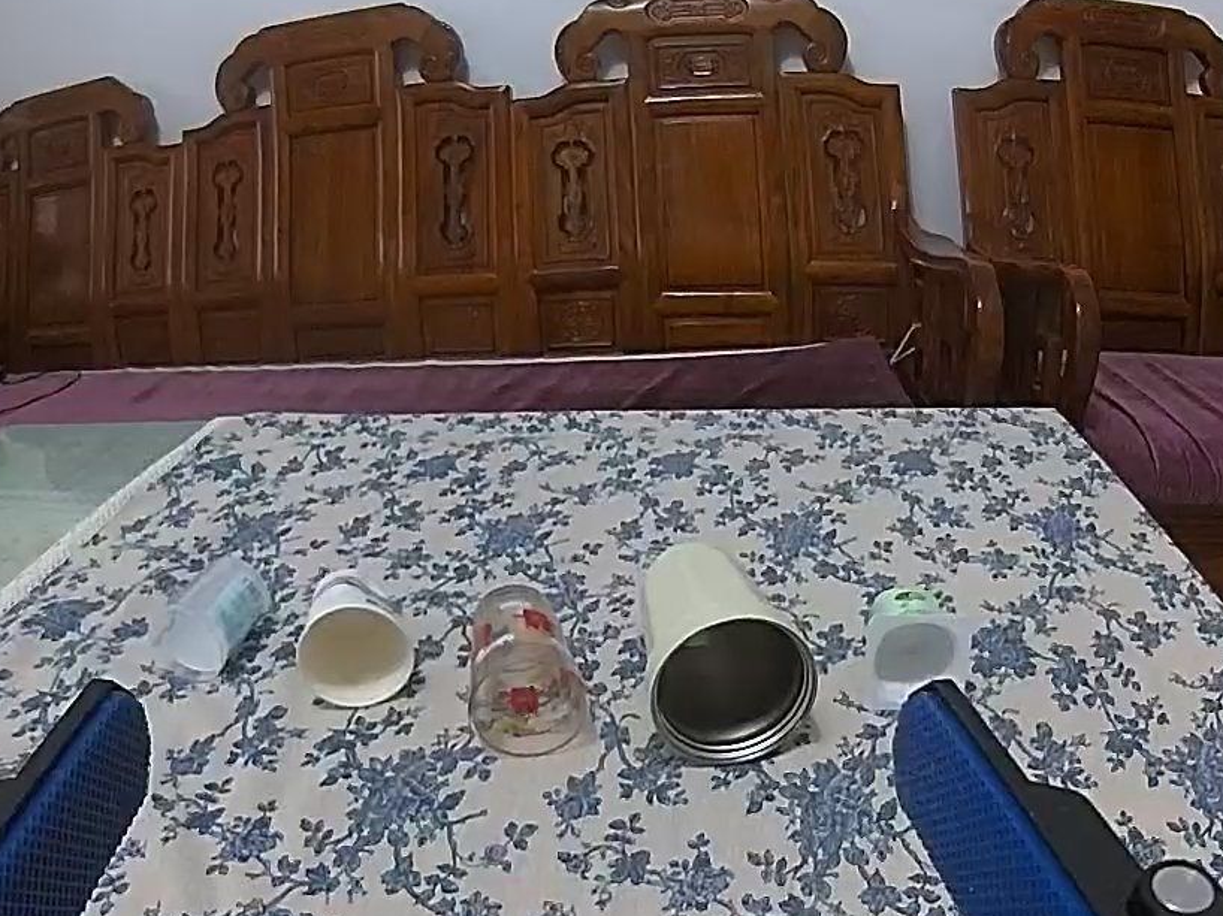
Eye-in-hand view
Operator: In which direction, rightward or leftward from the camera, would a sideways sweep of the white paper cup @ (356, 653) bring it into contact with the large cream metal cup @ (730, 659)?
Robot: rightward
Operator: To move the white paper cup @ (356, 653) onto the spot of the large cream metal cup @ (730, 659) by the shortest path, which way does it go in the image, left or right?
Robot: right
